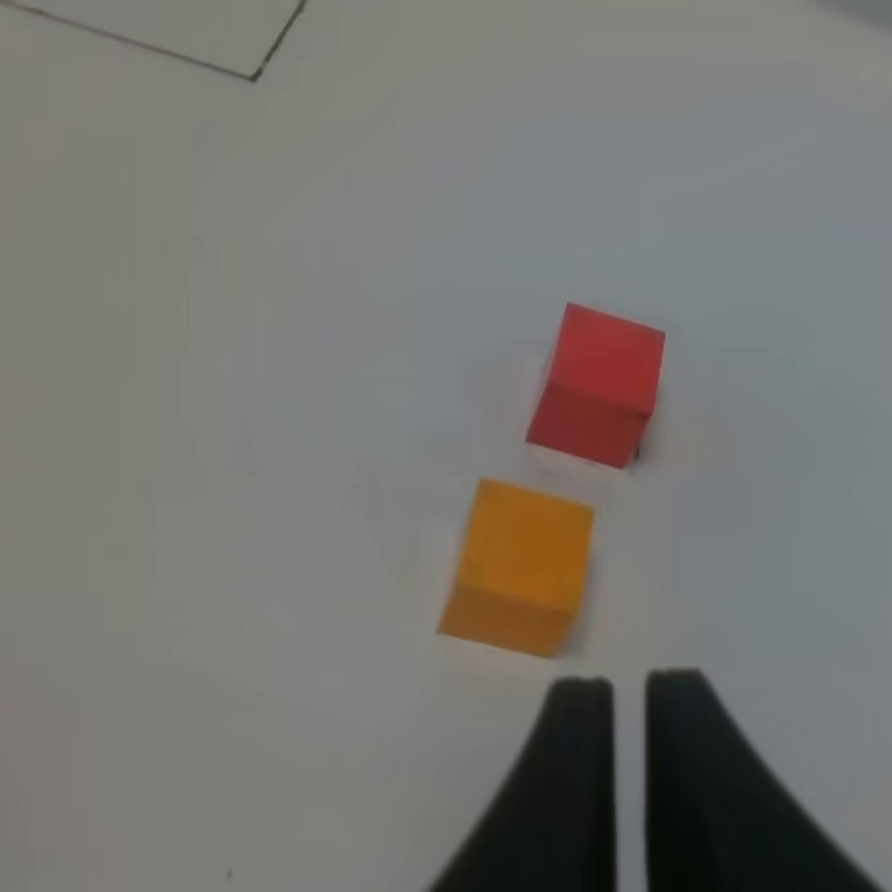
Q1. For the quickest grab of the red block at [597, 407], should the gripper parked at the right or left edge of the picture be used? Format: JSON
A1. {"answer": "right"}

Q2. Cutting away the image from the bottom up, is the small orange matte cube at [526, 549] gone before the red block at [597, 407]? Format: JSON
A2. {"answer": "yes"}

